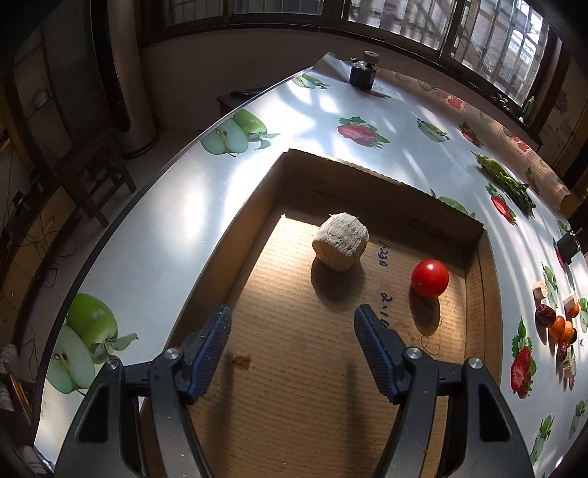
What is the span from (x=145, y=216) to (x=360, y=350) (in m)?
0.18

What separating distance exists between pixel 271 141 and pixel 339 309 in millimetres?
198

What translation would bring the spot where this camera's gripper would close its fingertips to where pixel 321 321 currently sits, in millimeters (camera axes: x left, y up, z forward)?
(-18, -13, 10)

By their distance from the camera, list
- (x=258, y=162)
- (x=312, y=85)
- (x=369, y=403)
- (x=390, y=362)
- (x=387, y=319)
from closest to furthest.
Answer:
(x=390, y=362), (x=369, y=403), (x=387, y=319), (x=258, y=162), (x=312, y=85)

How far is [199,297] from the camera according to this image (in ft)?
0.38

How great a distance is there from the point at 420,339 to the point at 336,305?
0.07 m

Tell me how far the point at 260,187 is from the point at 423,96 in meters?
0.55

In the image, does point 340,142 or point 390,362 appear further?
point 340,142

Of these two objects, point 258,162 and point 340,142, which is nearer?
point 258,162

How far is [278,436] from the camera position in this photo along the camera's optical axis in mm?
99

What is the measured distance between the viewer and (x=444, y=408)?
0.11 meters

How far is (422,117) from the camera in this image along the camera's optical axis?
37.0 centimetres

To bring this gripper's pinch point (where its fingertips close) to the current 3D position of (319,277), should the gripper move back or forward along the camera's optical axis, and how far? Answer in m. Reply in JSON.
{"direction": "forward", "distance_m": 0.026}

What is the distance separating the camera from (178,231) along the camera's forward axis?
0.16m

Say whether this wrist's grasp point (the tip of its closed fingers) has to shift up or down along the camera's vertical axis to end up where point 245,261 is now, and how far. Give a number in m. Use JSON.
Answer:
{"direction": "up", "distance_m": 0.025}

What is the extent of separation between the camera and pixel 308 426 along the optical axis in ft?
0.34

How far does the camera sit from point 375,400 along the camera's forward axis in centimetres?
11.4

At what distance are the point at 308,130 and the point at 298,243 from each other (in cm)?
17.7

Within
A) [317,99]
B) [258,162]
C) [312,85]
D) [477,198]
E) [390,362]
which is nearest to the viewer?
[390,362]

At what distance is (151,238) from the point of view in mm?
148

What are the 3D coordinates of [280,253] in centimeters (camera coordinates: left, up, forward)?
(0.9, -0.4, 16.6)

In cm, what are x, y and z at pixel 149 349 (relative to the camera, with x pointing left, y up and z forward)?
(9.7, -6.8, 11.8)

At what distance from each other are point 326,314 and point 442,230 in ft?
0.44

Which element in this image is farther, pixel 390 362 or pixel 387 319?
pixel 387 319

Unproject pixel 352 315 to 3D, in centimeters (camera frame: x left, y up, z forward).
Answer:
(-4.0, -4.5, 14.4)

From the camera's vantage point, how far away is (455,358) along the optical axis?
12.9 cm

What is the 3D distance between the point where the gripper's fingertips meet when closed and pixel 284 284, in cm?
2.5
